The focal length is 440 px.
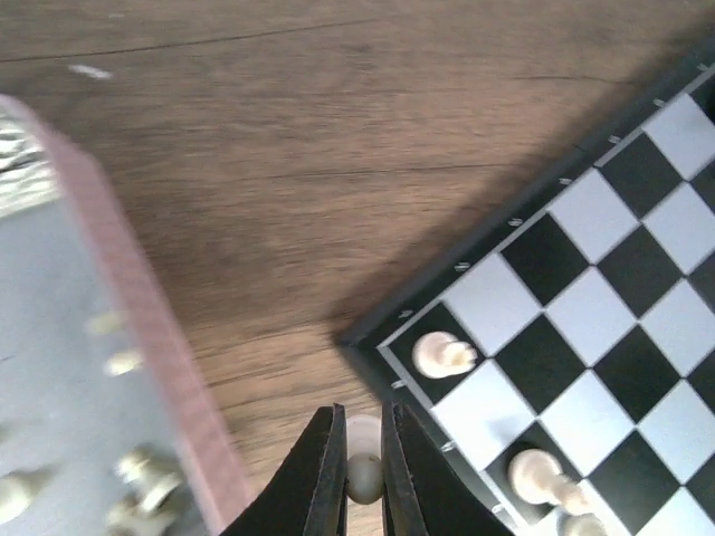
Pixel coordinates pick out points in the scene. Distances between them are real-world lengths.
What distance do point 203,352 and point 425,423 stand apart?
0.096m

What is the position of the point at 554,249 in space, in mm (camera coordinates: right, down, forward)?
(84, -10, 190)

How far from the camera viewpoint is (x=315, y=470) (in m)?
0.064

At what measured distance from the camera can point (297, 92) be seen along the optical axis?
20.2 cm

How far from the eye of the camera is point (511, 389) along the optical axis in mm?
180

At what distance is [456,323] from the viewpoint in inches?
7.11

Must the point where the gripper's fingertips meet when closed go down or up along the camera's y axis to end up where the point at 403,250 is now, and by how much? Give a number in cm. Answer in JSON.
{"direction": "up", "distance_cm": 4.4}

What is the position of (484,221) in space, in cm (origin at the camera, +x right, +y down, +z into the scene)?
(5.3, -2.2, 18.9)

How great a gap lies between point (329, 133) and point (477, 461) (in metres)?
0.155

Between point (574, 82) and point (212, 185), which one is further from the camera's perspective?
point (574, 82)

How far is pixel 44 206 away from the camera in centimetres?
17.8

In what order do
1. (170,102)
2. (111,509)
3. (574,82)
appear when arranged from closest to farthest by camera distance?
(111,509) < (170,102) < (574,82)

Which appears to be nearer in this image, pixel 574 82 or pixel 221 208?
pixel 221 208

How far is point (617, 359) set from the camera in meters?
0.187

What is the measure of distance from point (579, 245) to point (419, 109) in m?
0.096

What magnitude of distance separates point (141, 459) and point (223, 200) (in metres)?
0.109

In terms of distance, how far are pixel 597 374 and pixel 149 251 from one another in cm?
19.8

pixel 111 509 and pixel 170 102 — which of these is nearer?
pixel 111 509

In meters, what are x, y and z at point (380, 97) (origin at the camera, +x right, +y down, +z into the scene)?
(0.009, -0.082, 0.207)

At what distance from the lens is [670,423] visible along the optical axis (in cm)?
18.6

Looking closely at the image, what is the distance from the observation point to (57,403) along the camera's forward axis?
17.0 cm

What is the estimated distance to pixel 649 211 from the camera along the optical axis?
19.8 cm

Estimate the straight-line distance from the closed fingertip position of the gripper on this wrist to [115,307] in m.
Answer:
0.088

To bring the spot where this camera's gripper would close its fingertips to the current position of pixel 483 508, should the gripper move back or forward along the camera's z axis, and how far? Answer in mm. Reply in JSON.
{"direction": "back", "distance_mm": 40}

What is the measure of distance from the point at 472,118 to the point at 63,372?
21.0cm

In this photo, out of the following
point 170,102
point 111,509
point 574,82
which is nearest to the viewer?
point 111,509

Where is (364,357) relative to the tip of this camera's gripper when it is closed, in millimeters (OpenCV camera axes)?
(0, 0, 79)
